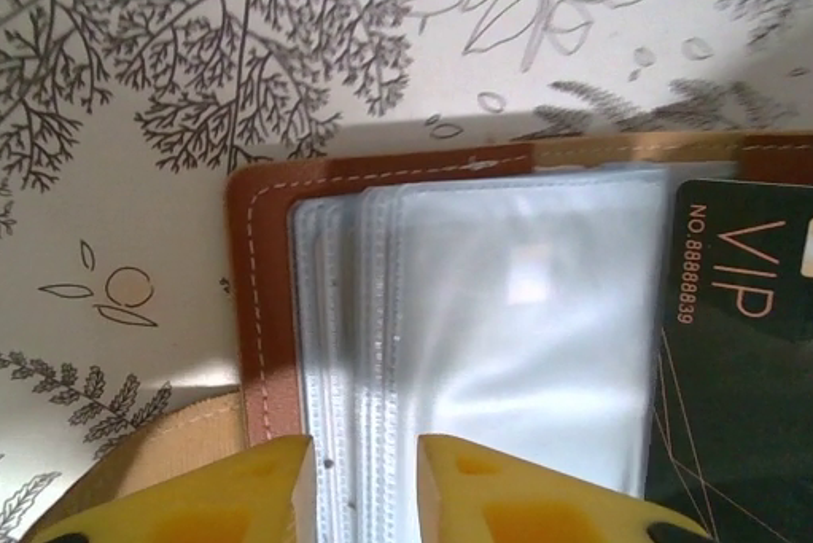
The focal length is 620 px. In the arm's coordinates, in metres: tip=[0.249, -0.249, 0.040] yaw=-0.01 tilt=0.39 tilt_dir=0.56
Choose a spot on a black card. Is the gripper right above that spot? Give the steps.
Black card: pixel (764, 378)
Going straight down, the gripper lands at: (332, 403)
Error right in the image ≈ 0.075 m
Error up in the image ≈ 0.003 m
Image right, in the arm's axes = (cos(yaw), sin(yaw)) = (cos(-0.01), sin(-0.01)) = (1.000, -0.010)
Image up, in the arm's axes = (-sin(yaw), cos(yaw)) = (0.010, 1.000)
Move = error right × image right + error up × image up = 0.075 × (1.000, -0.010) + 0.003 × (0.010, 1.000) = (0.075, 0.002) m
Target = tip + move = (0.249, -0.249) + (0.075, 0.002) = (0.324, -0.247) m
Length of the move = √(0.075² + 0.002²) = 0.075 m
Lined up (within 0.02 m)? 0.075 ≥ 0.02, so no
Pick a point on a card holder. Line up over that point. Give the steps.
Card holder: pixel (509, 330)
Going straight down, the gripper lands at: (332, 403)
Error right in the image ≈ 0.032 m
Error up in the image ≈ 0.011 m
Image right, in the arm's axes = (cos(yaw), sin(yaw)) = (cos(-0.01), sin(-0.01)) = (1.000, -0.010)
Image up, in the arm's axes = (-sin(yaw), cos(yaw)) = (0.010, 1.000)
Move = error right × image right + error up × image up = 0.032 × (1.000, -0.010) + 0.011 × (0.010, 1.000) = (0.032, 0.011) m
Target = tip + move = (0.249, -0.249) + (0.032, 0.011) = (0.281, -0.238) m
Length of the move = √(0.032² + 0.011²) = 0.034 m
Lined up already (within 0.02 m)? 0.034 ≥ 0.02, so no
